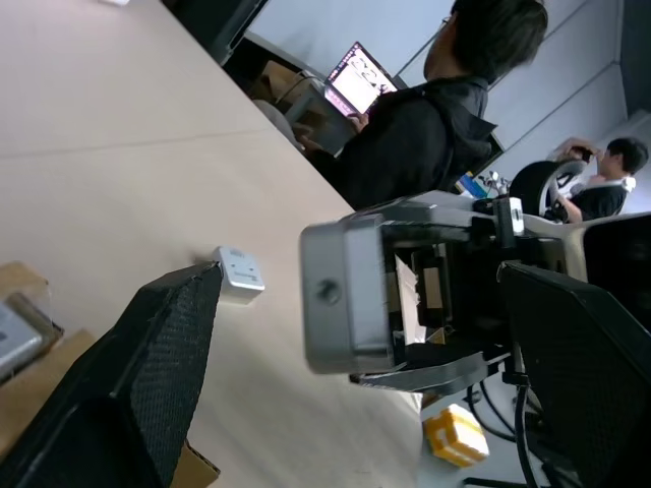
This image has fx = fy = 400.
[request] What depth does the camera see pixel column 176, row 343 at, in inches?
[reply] Close to 2.9 inches.
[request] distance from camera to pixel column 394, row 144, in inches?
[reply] Depth: 35.6 inches.
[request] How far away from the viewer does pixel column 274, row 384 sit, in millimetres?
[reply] The depth is 295 millimetres.
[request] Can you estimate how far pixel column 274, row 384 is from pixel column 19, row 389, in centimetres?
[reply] It comes to 17.1 centimetres.
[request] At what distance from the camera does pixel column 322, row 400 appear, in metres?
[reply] Somewhere near 0.322 metres.
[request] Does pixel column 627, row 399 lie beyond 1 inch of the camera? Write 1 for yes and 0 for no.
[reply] 1
